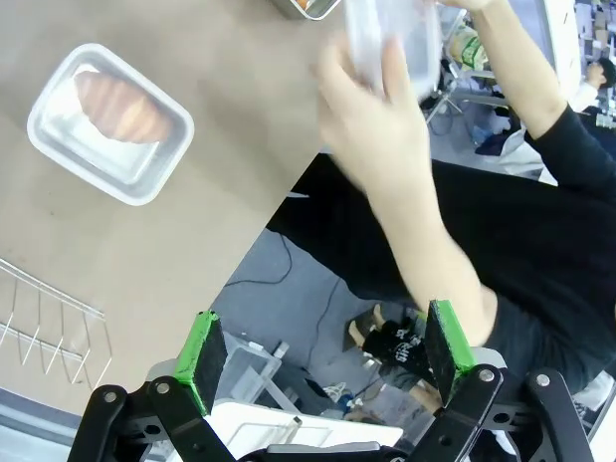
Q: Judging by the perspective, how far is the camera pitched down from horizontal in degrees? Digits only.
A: 46
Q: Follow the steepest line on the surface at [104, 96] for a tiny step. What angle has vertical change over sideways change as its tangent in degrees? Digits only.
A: 28
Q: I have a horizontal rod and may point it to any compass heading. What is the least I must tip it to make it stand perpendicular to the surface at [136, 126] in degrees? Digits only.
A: 61
